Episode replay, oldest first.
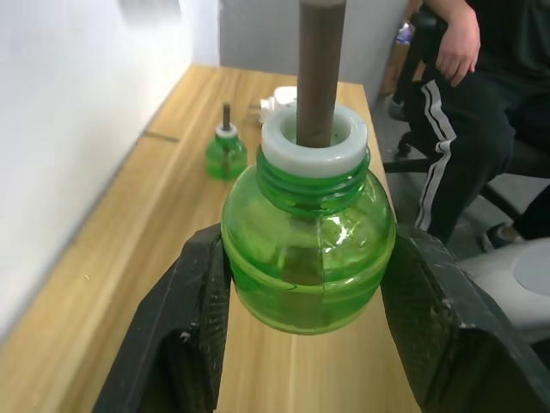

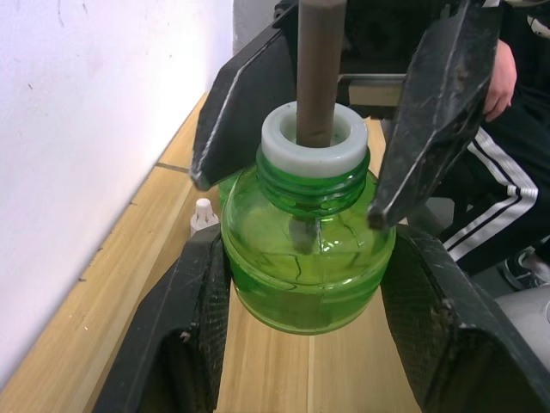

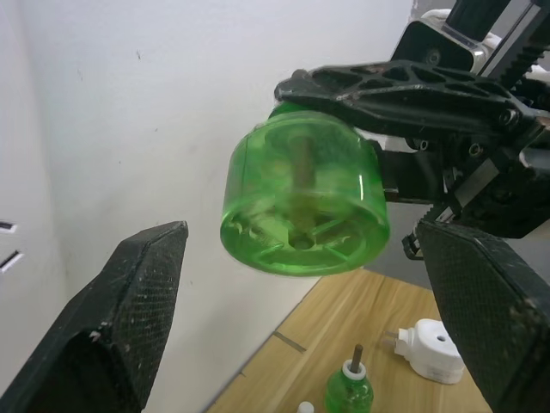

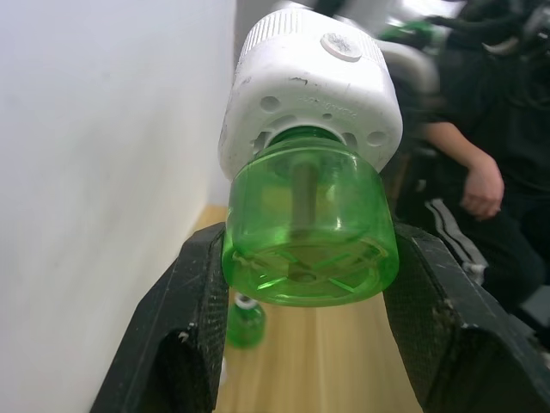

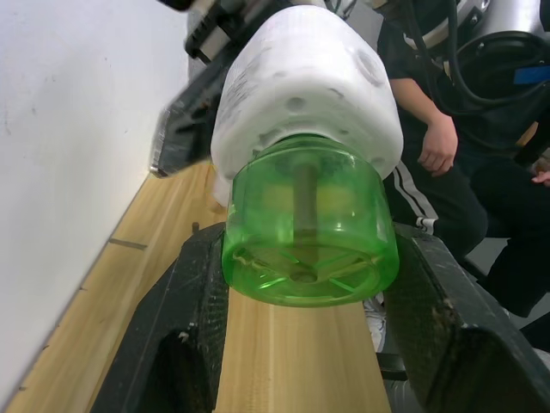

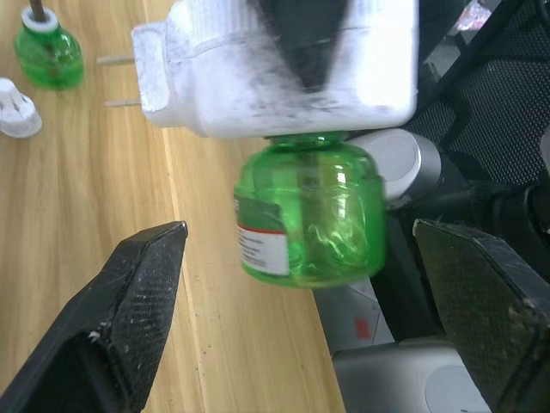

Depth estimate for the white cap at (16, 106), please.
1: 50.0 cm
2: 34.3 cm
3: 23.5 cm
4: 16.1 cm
3
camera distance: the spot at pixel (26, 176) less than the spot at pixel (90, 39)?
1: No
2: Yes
2
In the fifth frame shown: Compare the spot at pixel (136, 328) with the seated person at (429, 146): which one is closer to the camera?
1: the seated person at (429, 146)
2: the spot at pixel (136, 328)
2
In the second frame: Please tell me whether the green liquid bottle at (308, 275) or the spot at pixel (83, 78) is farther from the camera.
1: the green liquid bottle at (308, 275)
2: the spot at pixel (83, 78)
2
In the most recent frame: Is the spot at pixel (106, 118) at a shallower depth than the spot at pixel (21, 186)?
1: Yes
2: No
2
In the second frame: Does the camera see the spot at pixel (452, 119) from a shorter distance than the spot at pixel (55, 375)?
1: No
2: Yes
2
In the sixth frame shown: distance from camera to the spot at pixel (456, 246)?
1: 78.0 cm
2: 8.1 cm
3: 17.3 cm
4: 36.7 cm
2
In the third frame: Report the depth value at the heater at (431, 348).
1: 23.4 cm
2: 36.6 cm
2
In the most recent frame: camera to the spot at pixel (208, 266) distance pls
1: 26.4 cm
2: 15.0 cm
1
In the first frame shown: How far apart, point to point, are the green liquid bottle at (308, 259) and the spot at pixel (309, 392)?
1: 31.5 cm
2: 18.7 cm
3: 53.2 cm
2
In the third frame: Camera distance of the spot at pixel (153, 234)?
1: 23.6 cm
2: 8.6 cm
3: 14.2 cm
2
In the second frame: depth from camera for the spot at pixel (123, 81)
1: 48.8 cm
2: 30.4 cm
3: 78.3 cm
2
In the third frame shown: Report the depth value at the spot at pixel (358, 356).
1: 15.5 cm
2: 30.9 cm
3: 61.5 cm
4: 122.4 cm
2
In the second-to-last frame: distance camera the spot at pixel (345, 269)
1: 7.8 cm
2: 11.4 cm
1
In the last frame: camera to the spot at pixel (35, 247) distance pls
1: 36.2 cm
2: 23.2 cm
2
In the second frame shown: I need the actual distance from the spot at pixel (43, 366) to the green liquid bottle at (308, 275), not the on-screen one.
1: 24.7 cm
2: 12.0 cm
1
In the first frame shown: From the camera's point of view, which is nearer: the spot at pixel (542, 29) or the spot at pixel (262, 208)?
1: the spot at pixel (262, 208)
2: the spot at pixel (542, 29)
1
